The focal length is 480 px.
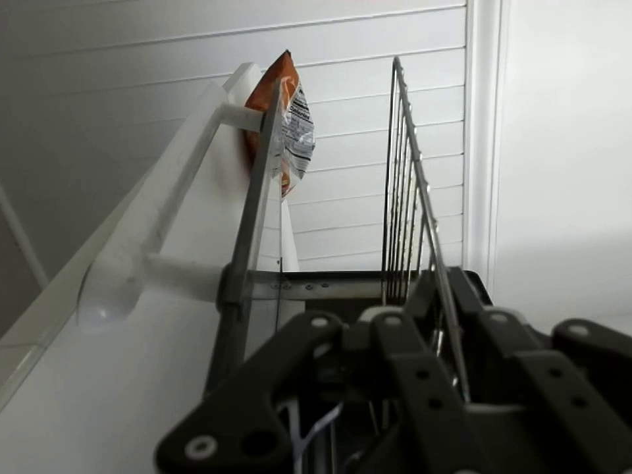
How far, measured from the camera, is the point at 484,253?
1254 mm

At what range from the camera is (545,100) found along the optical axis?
42.32 inches

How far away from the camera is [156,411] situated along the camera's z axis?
0.218 metres

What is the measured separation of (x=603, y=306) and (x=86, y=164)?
1.427 meters

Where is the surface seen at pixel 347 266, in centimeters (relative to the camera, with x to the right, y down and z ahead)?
(9.1, 8.2, 134.5)

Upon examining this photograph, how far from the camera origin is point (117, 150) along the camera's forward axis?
3.882 feet

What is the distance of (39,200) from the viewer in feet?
4.101

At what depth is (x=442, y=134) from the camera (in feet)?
3.724

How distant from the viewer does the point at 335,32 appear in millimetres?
1047

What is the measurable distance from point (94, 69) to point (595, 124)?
3.745ft

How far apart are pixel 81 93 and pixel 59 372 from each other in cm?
111.8

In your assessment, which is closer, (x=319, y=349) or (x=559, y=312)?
(x=319, y=349)

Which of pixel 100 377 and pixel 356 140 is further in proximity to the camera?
pixel 356 140

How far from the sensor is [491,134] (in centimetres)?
110.3

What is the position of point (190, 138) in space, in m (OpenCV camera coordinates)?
(-0.058, -0.046, 0.229)

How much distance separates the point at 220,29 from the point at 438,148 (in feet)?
1.829

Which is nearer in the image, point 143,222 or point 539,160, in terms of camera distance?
point 143,222
